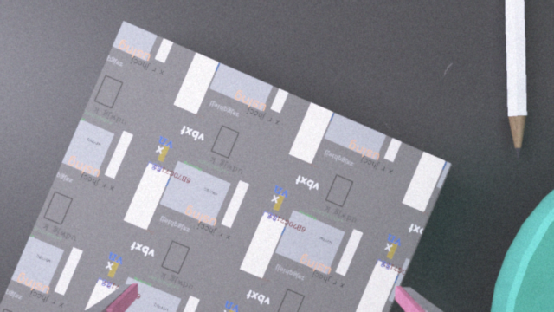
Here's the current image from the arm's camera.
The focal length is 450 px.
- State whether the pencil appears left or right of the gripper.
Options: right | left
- right
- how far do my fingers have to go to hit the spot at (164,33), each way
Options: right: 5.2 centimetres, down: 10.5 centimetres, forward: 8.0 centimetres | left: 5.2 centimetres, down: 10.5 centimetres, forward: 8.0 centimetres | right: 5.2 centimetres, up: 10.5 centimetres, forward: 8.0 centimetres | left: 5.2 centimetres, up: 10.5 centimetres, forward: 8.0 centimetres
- left: 5.2 centimetres, up: 10.5 centimetres, forward: 8.0 centimetres
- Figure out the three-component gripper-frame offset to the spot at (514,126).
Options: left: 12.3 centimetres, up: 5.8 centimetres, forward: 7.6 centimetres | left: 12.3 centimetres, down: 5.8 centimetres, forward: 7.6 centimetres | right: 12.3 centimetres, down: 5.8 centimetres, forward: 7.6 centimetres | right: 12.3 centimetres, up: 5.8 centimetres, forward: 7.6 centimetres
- right: 12.3 centimetres, up: 5.8 centimetres, forward: 7.6 centimetres
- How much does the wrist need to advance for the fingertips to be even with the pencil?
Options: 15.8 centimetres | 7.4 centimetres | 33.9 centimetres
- 7.4 centimetres
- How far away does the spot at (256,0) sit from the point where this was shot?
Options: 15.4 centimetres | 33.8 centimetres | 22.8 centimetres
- 22.8 centimetres
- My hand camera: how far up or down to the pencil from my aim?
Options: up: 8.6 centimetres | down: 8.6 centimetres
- up: 8.6 centimetres
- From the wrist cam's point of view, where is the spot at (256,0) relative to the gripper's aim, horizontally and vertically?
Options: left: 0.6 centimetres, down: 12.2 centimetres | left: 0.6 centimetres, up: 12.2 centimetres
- left: 0.6 centimetres, up: 12.2 centimetres
